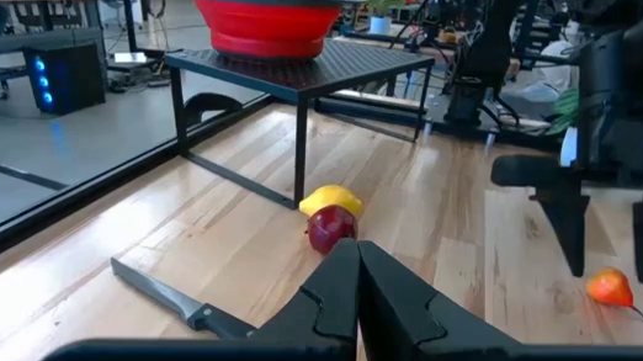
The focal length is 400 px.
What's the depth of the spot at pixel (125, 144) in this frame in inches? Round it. 105 in
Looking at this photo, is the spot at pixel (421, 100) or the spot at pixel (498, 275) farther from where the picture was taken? the spot at pixel (421, 100)
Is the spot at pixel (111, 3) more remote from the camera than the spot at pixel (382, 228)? yes
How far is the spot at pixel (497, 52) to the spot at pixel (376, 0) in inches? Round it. 68 in
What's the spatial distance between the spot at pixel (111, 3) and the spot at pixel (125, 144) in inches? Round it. 89 in
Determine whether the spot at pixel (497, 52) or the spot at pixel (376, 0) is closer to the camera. the spot at pixel (497, 52)
